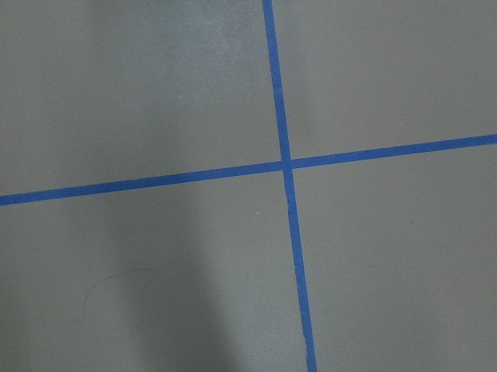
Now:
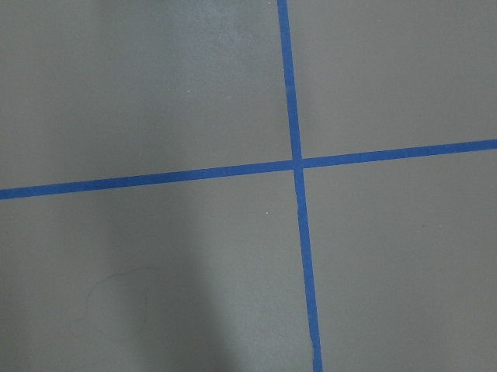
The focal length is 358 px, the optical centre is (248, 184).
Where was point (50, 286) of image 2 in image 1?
[50, 288]
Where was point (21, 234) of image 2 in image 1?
[21, 238]
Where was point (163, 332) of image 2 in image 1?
[160, 331]
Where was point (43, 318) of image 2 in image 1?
[43, 319]
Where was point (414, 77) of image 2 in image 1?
[398, 78]
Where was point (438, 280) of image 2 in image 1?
[428, 275]
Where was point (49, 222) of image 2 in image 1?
[48, 226]
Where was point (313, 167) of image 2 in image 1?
[302, 168]
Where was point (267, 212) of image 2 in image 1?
[258, 212]
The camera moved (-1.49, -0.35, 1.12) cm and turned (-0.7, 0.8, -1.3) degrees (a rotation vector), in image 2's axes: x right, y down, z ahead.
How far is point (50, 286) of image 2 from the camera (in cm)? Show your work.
In image 1: (50, 288)
Lens distortion: small
Without the rotation = (50, 288) rotated by (0.7, -0.8, 1.3) degrees = (42, 279)
Disparity in x = 42 - 50 = -8 px, too small to triangulate
Depth ~ 37.0 cm
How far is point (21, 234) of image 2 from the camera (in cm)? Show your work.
In image 1: (21, 238)
Lens distortion: small
Without the rotation = (21, 238) rotated by (0.7, -0.8, 1.3) degrees = (13, 229)
Disparity in x = 13 - 21 = -8 px, too small to triangulate
Depth ~ 36.7 cm
